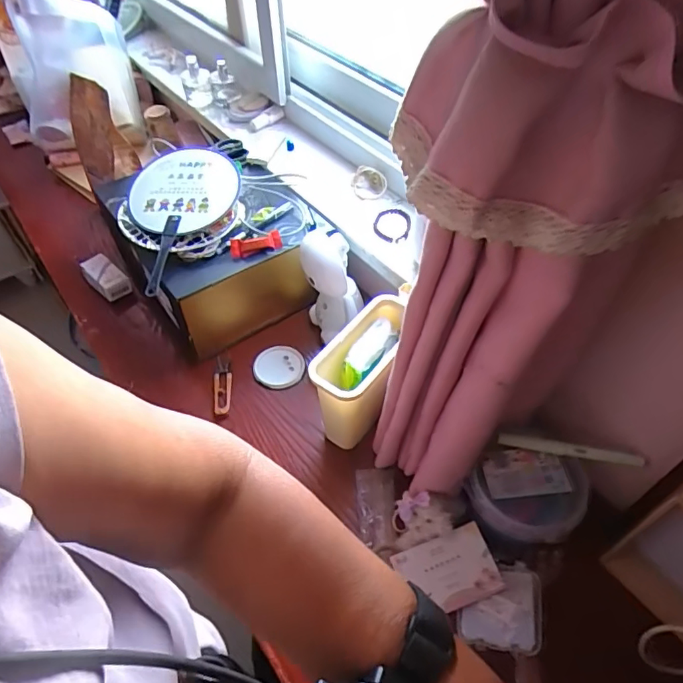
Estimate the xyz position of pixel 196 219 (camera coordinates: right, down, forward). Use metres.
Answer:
(-0.197, -0.166, 0.695)

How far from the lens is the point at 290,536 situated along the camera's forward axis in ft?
0.92

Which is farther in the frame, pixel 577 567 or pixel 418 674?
pixel 577 567

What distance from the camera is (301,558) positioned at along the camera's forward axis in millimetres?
278

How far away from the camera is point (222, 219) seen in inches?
27.85

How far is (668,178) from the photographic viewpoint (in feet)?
0.96

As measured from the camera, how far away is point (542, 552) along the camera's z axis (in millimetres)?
536

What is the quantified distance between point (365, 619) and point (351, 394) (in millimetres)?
277

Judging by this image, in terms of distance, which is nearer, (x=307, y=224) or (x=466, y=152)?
(x=466, y=152)

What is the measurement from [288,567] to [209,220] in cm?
53.1

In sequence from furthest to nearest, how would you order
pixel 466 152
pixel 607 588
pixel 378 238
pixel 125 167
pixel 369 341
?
pixel 125 167, pixel 378 238, pixel 369 341, pixel 607 588, pixel 466 152

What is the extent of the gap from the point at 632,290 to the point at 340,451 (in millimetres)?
377

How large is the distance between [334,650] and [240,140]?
812 millimetres

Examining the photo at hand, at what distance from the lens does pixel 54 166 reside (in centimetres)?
102.6

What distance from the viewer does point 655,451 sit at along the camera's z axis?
0.49 meters

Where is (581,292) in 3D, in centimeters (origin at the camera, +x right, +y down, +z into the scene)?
(18.8, -3.8, 39.8)

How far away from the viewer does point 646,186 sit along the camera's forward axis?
260mm

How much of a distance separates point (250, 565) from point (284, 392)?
0.42 meters

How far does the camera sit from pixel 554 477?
20.08 inches

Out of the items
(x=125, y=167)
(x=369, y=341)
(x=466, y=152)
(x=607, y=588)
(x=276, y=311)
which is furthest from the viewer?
(x=125, y=167)

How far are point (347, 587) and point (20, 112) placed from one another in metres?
1.32

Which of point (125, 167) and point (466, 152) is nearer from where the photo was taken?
point (466, 152)

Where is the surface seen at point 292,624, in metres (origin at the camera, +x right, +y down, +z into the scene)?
(-0.026, 0.151, 0.273)
